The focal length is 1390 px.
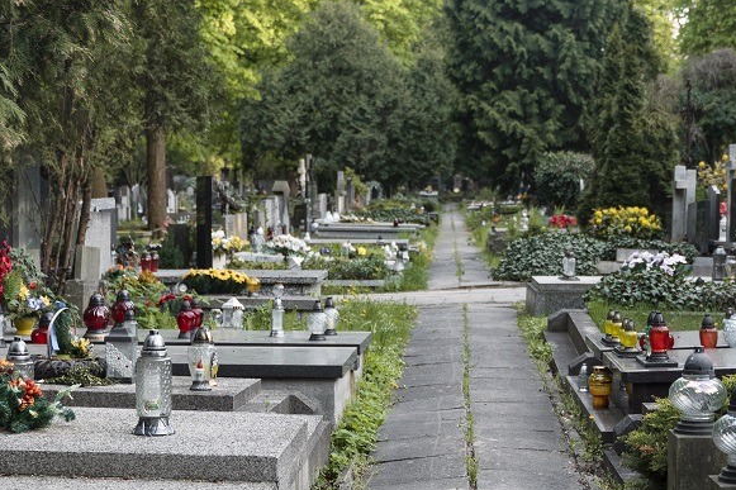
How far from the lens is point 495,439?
10.3 metres

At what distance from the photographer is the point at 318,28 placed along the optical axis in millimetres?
43491

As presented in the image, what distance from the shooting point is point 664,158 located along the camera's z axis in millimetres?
29908

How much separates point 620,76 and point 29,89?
21014mm

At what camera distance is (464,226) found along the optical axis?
50773mm

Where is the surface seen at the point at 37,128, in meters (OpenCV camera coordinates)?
(-3.55, -1.24, 15.34)

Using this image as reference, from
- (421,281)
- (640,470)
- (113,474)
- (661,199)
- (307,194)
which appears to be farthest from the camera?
(307,194)

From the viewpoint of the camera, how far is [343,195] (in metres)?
45.2

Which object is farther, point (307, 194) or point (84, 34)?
point (307, 194)

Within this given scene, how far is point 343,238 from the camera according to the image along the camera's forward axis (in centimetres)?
3319

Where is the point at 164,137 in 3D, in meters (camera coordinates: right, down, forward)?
(-3.79, -1.99, 26.45)

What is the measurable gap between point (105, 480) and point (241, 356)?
13.8 feet

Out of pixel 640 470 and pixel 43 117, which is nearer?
pixel 640 470

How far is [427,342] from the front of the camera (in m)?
16.1

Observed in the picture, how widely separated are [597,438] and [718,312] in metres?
6.57

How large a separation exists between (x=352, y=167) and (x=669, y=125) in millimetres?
15765

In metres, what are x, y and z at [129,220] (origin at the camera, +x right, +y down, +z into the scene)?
(-7.04, -0.68, 41.92)

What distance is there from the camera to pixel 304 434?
25.0 feet

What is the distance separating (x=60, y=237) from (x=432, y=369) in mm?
5544

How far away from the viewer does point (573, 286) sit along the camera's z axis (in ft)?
60.6

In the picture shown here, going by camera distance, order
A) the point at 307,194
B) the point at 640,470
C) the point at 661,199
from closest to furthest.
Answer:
the point at 640,470 → the point at 661,199 → the point at 307,194

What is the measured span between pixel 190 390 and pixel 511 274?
53.0ft
